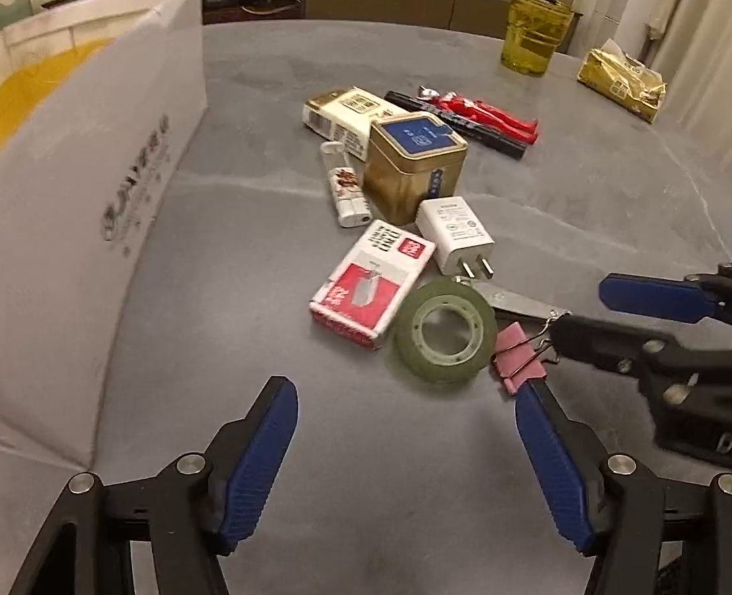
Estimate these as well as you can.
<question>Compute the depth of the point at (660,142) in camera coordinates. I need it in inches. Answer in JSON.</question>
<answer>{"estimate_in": 15.9}</answer>
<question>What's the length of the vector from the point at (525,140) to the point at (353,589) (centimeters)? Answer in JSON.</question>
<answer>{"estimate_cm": 36.1}</answer>
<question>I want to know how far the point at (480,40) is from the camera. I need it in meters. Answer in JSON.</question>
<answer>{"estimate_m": 0.524}</answer>
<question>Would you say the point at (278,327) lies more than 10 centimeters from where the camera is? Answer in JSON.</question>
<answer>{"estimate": true}</answer>
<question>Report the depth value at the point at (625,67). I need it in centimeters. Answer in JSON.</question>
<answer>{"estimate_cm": 43.4}</answer>
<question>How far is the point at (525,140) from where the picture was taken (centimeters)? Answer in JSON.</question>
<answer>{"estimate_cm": 32.9}</answer>
